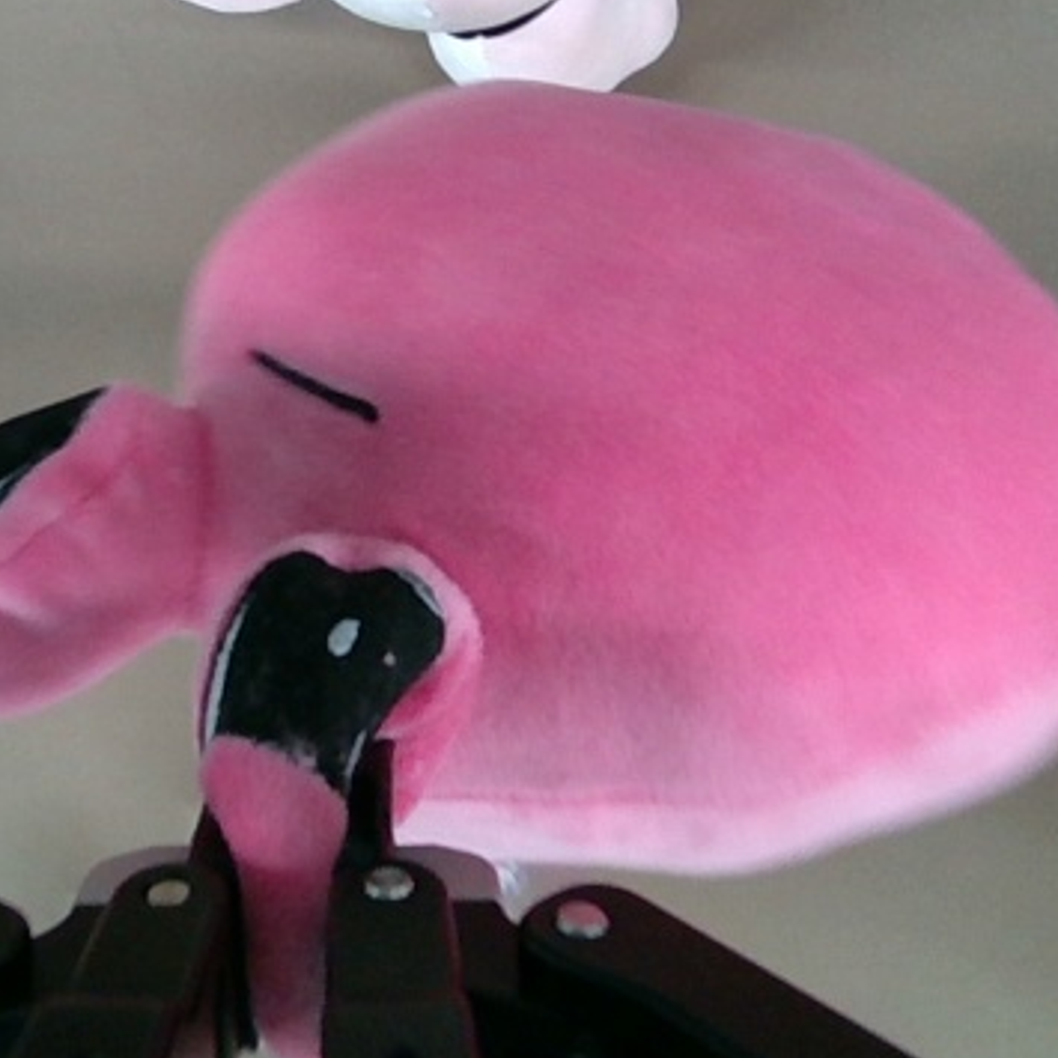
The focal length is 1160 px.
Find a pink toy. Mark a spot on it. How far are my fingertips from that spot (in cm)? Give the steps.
Where the fingertips would meet: at (307, 794), depth ~ 16.4 cm
Pink toy: at (624, 457), depth ~ 18.1 cm
Ahead = object depth - fingertip depth = 18.1 - 16.4 = 1.7 cm
Right of the fingertips ~ 4.9 cm
Down from the fingertips ~ -4.7 cm
Straight-line distance = sqrt(ahead**2 + right**2 + down**2) = sqrt(1.7**2 + 4.9**2 + (-4.7)**2) = 7.0 cm
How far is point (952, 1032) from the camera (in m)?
0.541
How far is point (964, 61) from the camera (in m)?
0.414
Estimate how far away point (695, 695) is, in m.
0.176
